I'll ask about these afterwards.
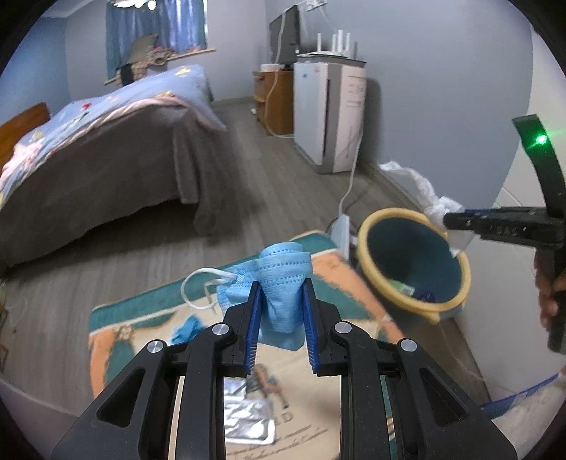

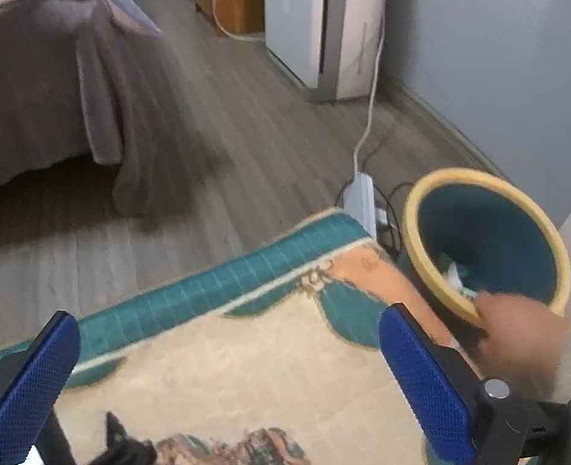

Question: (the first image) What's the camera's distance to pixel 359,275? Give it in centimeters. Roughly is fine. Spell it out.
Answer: thirty-six centimetres

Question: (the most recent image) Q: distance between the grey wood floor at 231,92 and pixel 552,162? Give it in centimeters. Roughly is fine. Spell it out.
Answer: ninety-three centimetres

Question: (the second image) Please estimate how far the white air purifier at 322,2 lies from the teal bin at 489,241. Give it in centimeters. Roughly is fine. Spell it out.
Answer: seventy-two centimetres

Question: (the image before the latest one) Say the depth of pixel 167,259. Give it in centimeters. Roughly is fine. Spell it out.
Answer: sixty-eight centimetres

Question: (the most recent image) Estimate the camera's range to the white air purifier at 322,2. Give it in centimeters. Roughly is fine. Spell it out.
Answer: eighty-five centimetres

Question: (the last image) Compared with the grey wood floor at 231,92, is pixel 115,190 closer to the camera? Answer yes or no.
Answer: yes

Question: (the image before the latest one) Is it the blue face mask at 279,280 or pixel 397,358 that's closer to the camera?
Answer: pixel 397,358

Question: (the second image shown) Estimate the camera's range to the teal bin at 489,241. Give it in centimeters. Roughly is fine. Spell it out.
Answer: fifty-five centimetres

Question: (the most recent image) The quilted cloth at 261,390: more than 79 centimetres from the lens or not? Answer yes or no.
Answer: no

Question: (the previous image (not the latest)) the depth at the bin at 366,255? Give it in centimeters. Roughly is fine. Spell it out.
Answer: thirty-five centimetres

